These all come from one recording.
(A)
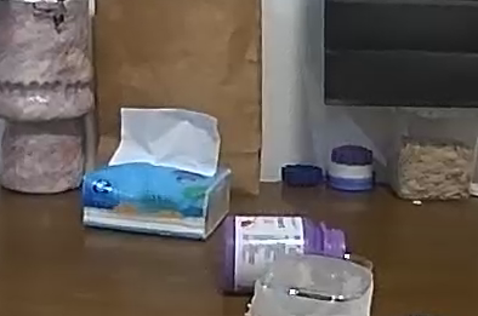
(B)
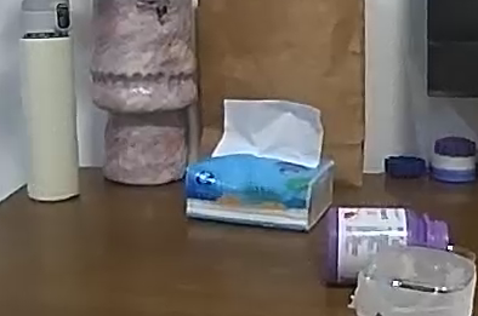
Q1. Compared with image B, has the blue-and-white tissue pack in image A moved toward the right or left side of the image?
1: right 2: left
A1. 2

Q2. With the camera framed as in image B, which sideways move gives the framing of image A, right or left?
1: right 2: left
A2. 1

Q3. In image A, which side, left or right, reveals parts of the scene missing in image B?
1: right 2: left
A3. 1

